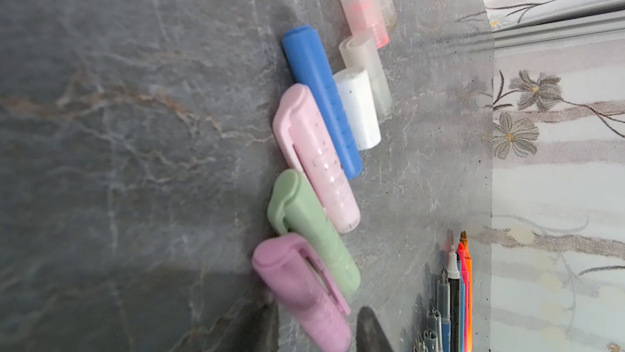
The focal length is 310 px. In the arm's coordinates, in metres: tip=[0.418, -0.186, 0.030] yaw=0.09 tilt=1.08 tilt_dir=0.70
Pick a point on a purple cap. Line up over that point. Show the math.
Purple cap: at (300, 294)
Spot straight below the gripper: (312, 317)
Gap right in the picture ≈ -0.005 m
Gap up in the picture ≈ 0.008 m
Picture right, in the arm's axes = (cos(yaw), sin(yaw)) = (cos(0.09), sin(0.09)) = (0.996, 0.090)
Picture up, in the arm's axes = (-sin(yaw), cos(yaw)) = (-0.090, 0.996)
Move = gap right × picture right + gap up × picture up = -0.005 × (0.996, 0.090) + 0.008 × (-0.090, 0.996) = (-0.006, 0.008) m
New position = tip + move = (0.418, -0.186) + (-0.006, 0.008) = (0.412, -0.178) m
Length of the move = √((-0.006)² + 0.008²) = 0.010 m
Lined up to begin with (within 0.02 m)? 0.010 < 0.02, so yes
